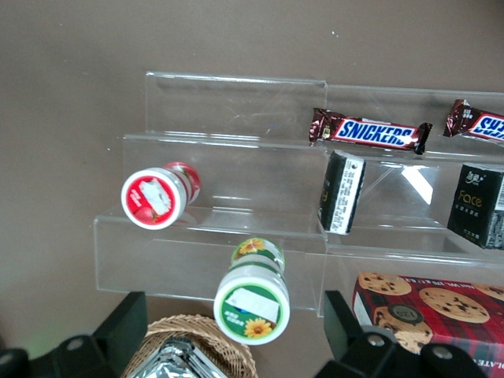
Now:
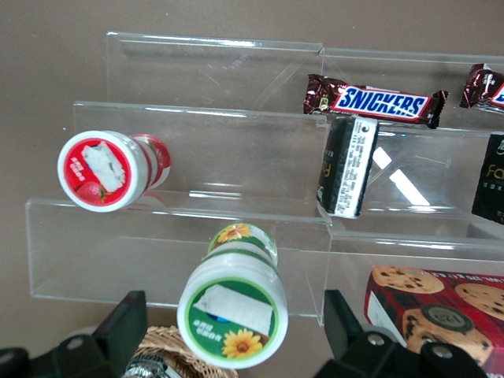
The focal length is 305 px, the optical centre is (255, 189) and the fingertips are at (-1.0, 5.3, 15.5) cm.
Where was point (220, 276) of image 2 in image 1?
[243, 282]
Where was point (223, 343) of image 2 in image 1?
[244, 327]
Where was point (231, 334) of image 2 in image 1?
[251, 321]
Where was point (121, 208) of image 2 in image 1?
[167, 226]
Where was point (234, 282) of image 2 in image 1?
[252, 286]
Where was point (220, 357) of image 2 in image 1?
[242, 337]
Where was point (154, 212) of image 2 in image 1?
[191, 228]
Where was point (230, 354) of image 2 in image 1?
[249, 335]
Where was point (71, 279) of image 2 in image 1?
[126, 277]
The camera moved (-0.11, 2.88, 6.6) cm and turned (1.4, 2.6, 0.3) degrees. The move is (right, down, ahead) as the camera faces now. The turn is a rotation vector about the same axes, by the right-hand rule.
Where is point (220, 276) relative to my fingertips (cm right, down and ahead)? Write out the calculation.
Same point in image 1: (243, 282)
Lens distortion: small
Without the rotation = (243, 282) rotated by (-1.4, -2.6, -0.3) degrees = (229, 291)
Parallax in y = 291 - 276 = 15 px
Pixels from centre = 291 - 189 = 102 px
Depth = (focal length · move down - pixels from centre · move ahead) / parallax = (305 · 2.88 - 102 · 6.6) / 15 = (878.4 - 673.2) / 15 = 205.2 / 15 = 13.7 cm
Right of the camera = (x - centre x) · depth / focal length = (220 - 255) · 13.7 / 305 = -1.6 cm
Down from the camera = (y - centre y) · depth / focal length = (276 - 189) · 13.7 / 305 = 3.9 cm
From the fingertips = (right, down, depth) - fingertips = (-1.6, 3.9, 13.7) - (-1.0, 5.3, 15.5) = (-0.6, -1.4, -1.8) cm
Between the fingers? maybe
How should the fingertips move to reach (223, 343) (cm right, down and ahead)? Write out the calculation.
Same point in image 1: (244, 327)
Lens distortion: small
Without the rotation = (244, 327) rotated by (-1.4, -2.6, -0.3) degrees = (231, 337)
Parallax in x = 231 - 223 = 8 px, too small to triangulate
Depth ≈ 14.8 cm
Right of the camera = (x - centre x) · depth / focal length = (223 - 255) · 14.8 / 305 = -1.6 cm
Down from the camera = (y - centre y) · depth / focal length = (343 - 189) · 14.8 / 305 = 7.5 cm
From the fingertips = (right, down, depth) - fingertips = (-1.6, 7.5, 14.8) - (-1.0, 5.3, 15.5) = (-0.6, 2.2, -0.7) cm
Between the fingers? no
